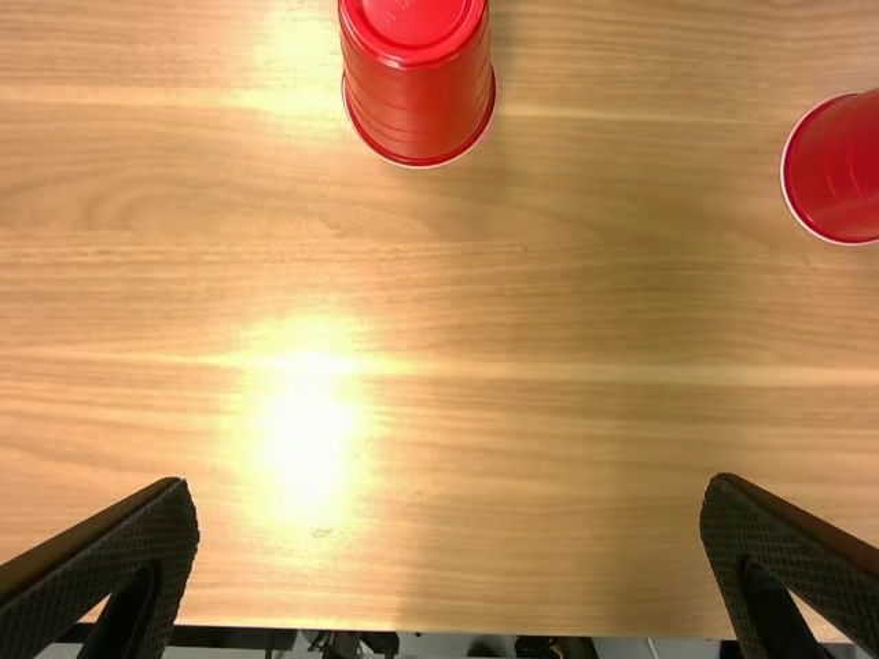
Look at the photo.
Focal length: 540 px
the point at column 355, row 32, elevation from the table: 0.11 m
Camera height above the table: 0.34 m
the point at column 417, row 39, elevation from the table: 0.11 m
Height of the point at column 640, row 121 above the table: 0.00 m
